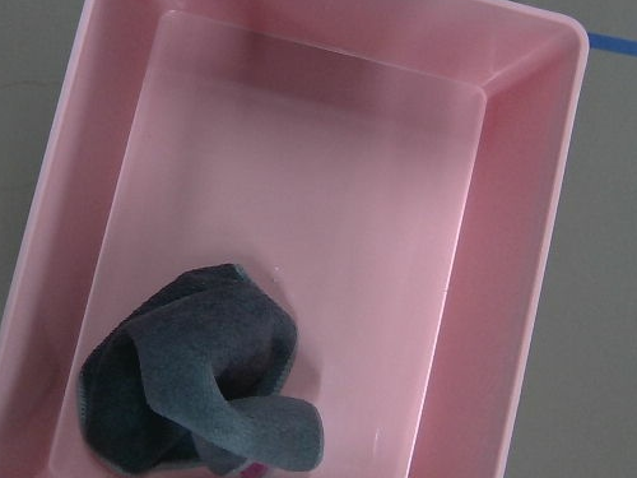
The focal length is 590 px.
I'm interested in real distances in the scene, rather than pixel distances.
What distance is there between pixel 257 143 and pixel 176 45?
0.08 m

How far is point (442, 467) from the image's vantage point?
345mm

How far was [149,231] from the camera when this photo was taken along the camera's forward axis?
373 mm

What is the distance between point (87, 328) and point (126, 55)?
0.559 feet

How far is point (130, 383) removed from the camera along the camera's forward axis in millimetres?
343

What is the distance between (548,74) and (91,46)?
240 millimetres

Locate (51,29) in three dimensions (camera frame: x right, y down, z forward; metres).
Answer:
(-0.172, -0.135, 0.368)

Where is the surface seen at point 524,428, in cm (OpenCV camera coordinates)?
(13.4, 12.4, 39.8)

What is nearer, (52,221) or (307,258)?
(52,221)

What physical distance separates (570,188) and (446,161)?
3.40 inches

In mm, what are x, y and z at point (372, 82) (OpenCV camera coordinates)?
(36, -104, 386)

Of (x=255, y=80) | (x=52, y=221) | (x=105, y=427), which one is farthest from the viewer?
(x=255, y=80)

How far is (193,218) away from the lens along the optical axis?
375 millimetres

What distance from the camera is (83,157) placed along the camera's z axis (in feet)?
1.00

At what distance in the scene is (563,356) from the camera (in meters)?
0.40

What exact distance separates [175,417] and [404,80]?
0.25m

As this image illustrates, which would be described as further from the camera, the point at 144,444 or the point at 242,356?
the point at 144,444

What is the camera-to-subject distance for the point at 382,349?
0.39 m

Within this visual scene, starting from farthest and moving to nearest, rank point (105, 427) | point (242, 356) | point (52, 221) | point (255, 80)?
1. point (255, 80)
2. point (105, 427)
3. point (242, 356)
4. point (52, 221)

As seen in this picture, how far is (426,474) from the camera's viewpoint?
36.6 cm

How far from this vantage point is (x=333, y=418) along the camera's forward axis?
38.4 cm

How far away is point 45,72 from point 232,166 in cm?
13.4

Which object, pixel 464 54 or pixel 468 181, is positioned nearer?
pixel 464 54
